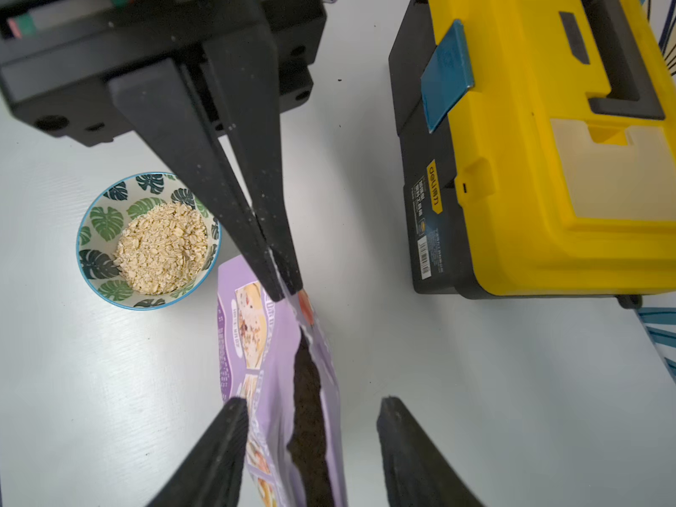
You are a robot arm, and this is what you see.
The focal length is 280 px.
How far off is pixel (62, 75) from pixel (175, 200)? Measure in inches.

9.4

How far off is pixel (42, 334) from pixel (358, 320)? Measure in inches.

12.5

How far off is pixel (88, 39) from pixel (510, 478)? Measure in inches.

17.7

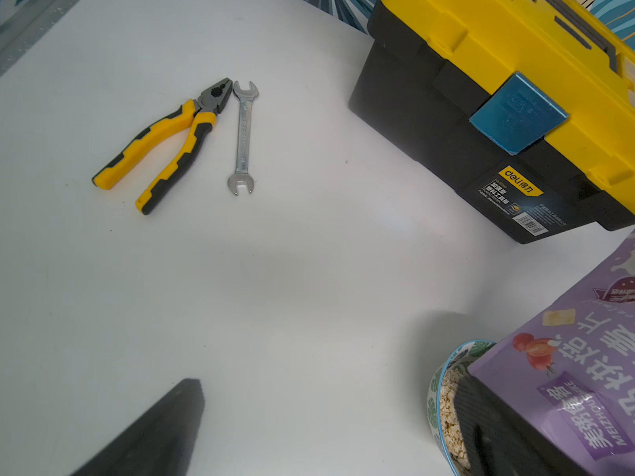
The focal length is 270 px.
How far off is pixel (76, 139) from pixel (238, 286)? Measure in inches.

7.8

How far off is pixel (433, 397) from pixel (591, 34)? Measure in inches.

15.5

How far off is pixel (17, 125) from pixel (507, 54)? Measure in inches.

17.6

